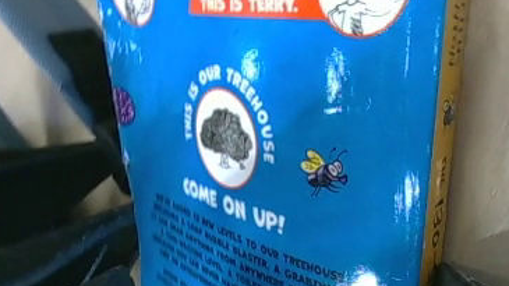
**Question:** Determine whether the book is within 89 mm of the end-effector fingertips. Write 1 for yes and 0 for no.
**Answer:** 1

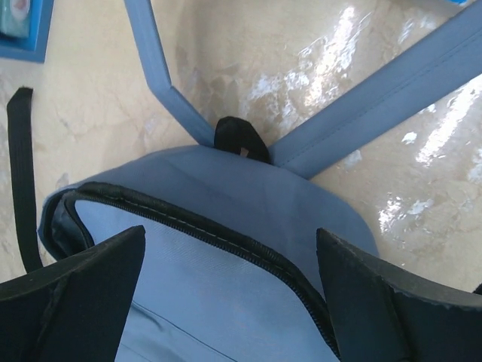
**Question:** Determine whether the strap @ (x=19, y=107) is within 210 mm of the end-effector fingertips. Write 1 for yes and 0 for no.
**Answer:** 0

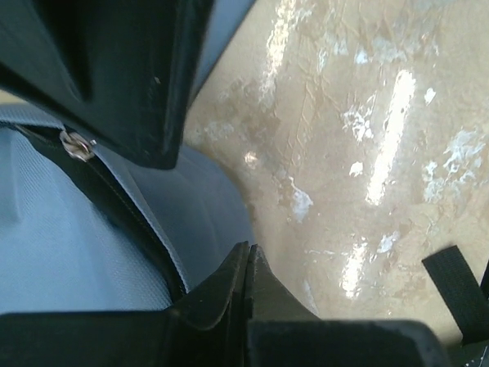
**Question:** Determine whether the zipper @ (x=77, y=147) is within 60 mm of the end-effector fingertips. Write 1 for yes and 0 for no.
**Answer:** 0

